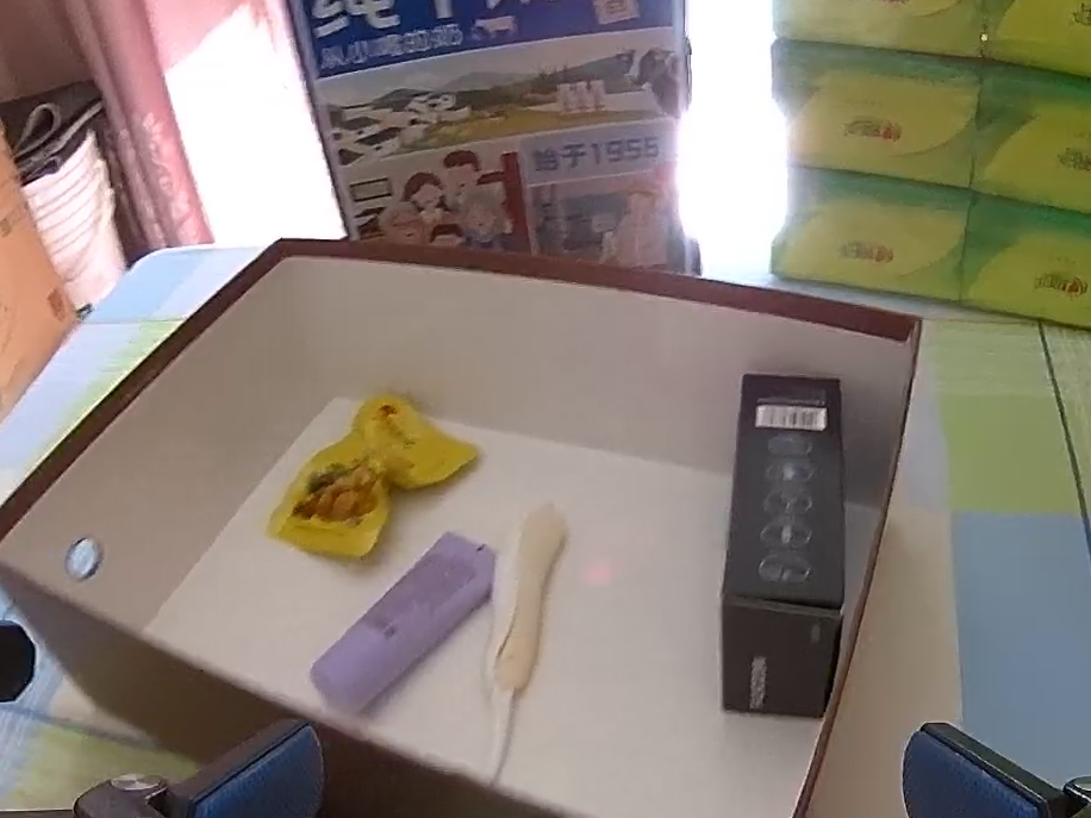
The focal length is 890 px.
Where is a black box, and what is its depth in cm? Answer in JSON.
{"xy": [784, 576], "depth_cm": 31.1}
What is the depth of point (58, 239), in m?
1.259
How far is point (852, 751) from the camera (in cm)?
34.5
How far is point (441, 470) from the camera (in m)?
0.465
